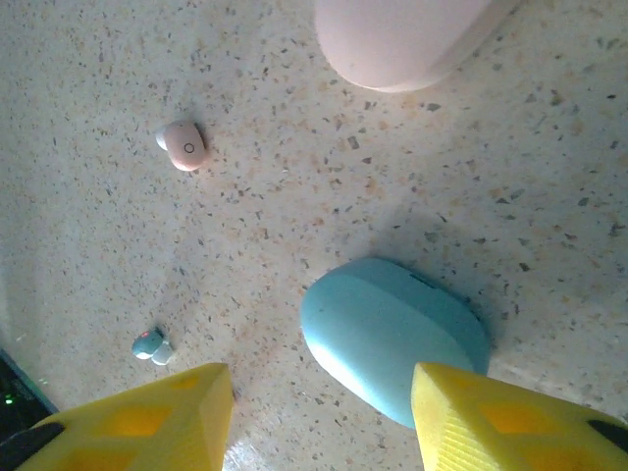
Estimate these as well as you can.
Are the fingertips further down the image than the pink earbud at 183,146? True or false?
True
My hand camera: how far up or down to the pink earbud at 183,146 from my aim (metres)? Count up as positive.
0.036
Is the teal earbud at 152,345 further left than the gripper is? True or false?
True
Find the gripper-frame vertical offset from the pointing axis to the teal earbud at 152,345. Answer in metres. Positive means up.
-0.085
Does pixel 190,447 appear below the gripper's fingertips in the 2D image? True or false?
True
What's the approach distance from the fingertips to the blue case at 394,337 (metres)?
0.022
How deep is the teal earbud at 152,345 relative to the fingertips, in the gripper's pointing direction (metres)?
0.107
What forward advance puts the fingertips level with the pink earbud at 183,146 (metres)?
0.092
